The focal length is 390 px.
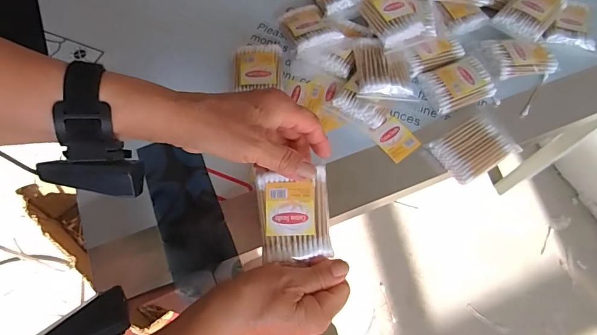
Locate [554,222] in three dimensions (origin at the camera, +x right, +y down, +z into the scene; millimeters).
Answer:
(581, 124, 875)

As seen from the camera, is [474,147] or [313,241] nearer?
[313,241]

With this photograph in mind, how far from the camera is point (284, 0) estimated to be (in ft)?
1.624

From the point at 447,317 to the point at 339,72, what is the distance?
0.588 metres

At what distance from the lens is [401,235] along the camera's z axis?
2.790 feet

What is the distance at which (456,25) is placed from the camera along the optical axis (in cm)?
47.3

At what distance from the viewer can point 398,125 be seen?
16.86 inches

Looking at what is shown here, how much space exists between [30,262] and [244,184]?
0.659m

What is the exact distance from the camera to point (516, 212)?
881mm

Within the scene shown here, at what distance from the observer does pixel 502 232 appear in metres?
0.864

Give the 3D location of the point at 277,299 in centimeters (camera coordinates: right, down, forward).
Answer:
(-1.6, 9.6, 28.2)

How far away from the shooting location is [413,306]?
2.582 feet

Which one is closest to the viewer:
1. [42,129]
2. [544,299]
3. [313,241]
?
[42,129]

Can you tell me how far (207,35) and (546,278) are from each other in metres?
0.830

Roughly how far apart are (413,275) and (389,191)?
49.5 cm

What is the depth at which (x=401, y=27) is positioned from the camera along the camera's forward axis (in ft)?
1.375

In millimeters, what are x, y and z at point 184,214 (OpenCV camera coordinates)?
(-111, 45, 375)

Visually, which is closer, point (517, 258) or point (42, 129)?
point (42, 129)

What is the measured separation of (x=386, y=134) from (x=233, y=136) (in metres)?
0.203

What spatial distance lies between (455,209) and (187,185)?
2.242ft

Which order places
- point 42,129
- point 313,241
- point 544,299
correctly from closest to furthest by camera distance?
point 42,129 → point 313,241 → point 544,299

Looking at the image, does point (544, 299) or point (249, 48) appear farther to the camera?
point (544, 299)

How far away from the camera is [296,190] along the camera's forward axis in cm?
31.8
